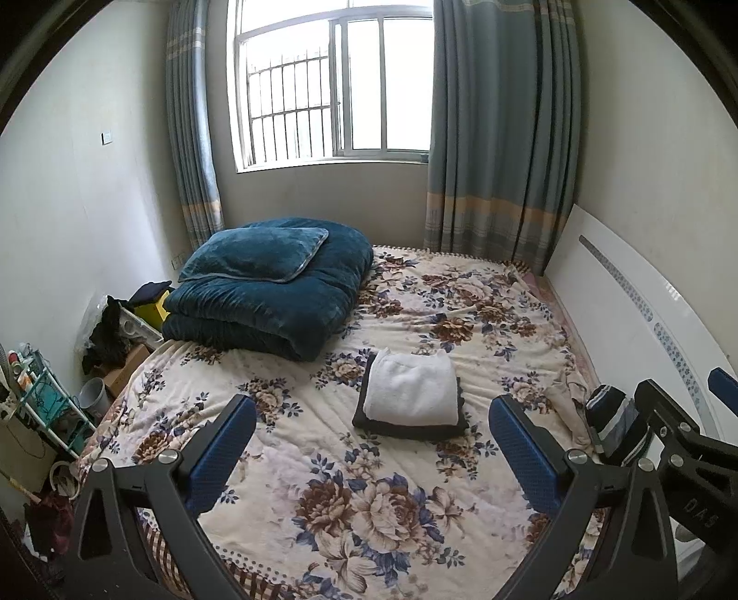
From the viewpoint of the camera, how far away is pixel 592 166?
3.259ft

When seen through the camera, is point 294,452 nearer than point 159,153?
Yes

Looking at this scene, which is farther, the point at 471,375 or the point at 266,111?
the point at 266,111

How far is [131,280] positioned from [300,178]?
1.41 m

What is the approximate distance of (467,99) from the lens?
1.08 m

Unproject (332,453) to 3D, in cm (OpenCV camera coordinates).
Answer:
(-10.0, 35.8, 66.8)

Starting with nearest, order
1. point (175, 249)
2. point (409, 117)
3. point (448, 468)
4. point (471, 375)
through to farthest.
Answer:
point (448, 468) < point (471, 375) < point (409, 117) < point (175, 249)

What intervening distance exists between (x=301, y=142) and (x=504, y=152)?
1342 mm

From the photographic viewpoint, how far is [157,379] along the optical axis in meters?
0.83

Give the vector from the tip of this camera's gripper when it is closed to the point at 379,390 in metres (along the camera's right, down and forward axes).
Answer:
(0.023, 0.163, 0.596)

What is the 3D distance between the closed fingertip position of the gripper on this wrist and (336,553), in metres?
0.59

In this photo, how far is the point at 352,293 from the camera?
1.08 meters

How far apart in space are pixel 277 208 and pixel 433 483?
1.86m

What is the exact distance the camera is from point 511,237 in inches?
58.40

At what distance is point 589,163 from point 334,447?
176.3cm

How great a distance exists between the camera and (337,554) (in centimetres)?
45.1

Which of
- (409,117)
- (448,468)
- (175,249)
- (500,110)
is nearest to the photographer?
(448,468)

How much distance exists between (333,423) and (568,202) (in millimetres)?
1629

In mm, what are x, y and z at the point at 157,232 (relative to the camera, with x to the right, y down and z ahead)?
(-1634, -631, 1636)

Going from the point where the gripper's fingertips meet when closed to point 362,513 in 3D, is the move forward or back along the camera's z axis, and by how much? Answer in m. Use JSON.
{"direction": "forward", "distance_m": 0.411}

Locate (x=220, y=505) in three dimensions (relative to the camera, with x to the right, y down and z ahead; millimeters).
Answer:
(-374, 474, 512)

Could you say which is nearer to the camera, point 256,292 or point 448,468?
point 448,468

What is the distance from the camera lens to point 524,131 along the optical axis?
3.613ft

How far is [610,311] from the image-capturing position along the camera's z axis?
834 mm

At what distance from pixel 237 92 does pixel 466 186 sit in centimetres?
171.4

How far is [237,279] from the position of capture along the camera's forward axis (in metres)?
0.98

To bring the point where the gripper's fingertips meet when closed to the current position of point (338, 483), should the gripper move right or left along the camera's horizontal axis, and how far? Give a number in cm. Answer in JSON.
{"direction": "left", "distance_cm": 7.8}
